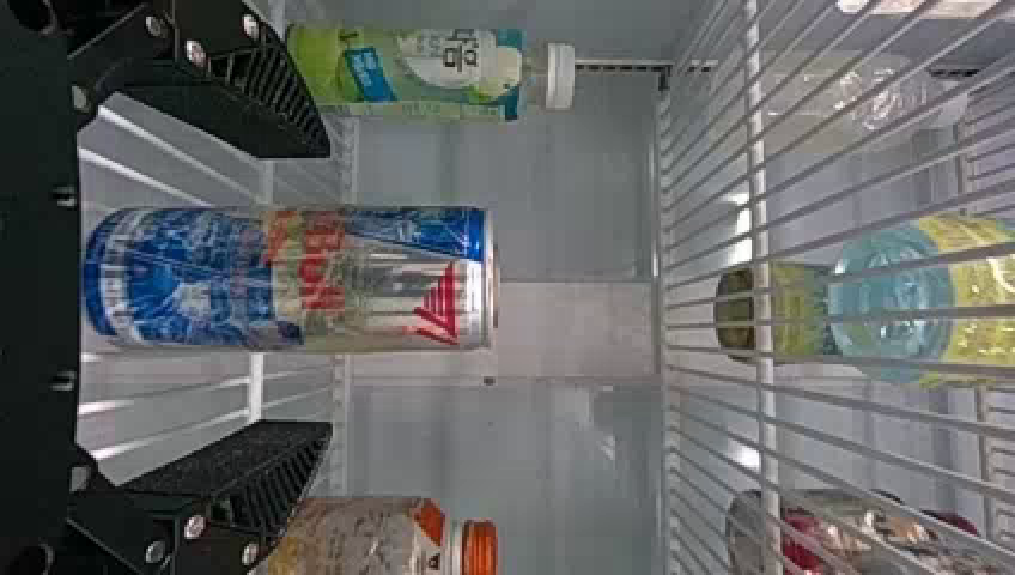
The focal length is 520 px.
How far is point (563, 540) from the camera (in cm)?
44.8
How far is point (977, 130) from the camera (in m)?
0.463
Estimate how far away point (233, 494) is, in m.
0.122
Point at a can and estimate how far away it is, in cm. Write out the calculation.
Pixel: (293, 279)
Opposite edges: (289, 209), (289, 346)
Span in the image = 346 − 209 = 137 px
Actual span ≈ 4.7 cm
Depth = focal length × actual span ÷ span in the image = 520 × 4.7 ÷ 137 = 17.8 cm
